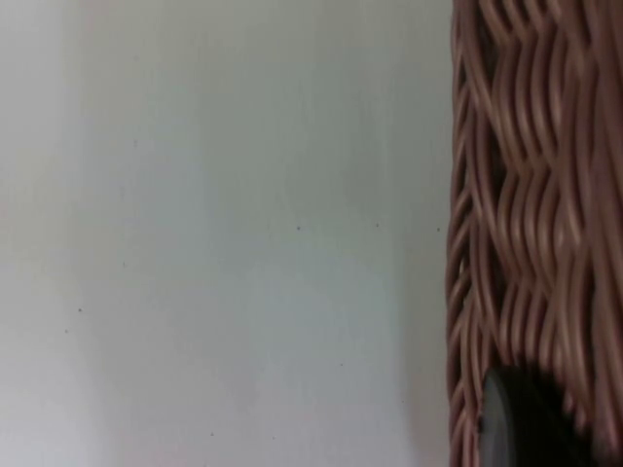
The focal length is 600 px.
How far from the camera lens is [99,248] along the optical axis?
0.212m

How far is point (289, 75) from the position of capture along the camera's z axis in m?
0.234

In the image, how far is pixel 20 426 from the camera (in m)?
0.206

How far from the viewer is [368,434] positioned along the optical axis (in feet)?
0.834

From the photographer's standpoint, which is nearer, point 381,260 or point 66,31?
point 66,31

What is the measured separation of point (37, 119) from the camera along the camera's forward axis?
8.00 inches

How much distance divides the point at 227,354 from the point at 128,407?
39 millimetres

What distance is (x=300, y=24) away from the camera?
0.235 meters

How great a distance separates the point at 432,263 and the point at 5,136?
0.172 meters

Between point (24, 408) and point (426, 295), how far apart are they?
162mm

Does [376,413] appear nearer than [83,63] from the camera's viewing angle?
No

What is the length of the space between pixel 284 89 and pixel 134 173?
0.066m

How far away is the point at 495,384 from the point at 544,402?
0.034 ft

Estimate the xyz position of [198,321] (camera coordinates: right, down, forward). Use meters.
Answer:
(-0.044, 0.029, 0.226)

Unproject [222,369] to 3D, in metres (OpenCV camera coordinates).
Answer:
(-0.036, 0.048, 0.230)

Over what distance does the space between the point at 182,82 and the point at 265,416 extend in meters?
0.132

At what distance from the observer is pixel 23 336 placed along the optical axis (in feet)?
0.672

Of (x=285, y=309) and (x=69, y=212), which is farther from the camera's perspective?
(x=285, y=309)

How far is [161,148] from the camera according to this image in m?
0.218

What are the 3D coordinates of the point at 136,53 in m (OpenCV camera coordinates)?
(-0.063, -0.068, 0.213)

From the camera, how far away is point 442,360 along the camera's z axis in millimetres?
266
